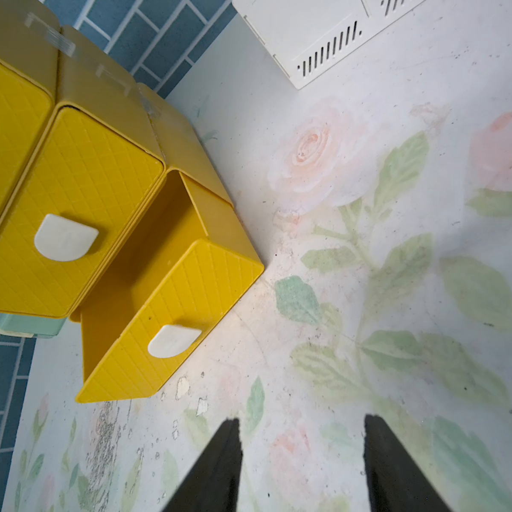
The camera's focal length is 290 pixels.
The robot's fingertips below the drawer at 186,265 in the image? yes
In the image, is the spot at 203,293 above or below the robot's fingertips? above
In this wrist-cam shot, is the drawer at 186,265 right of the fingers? no
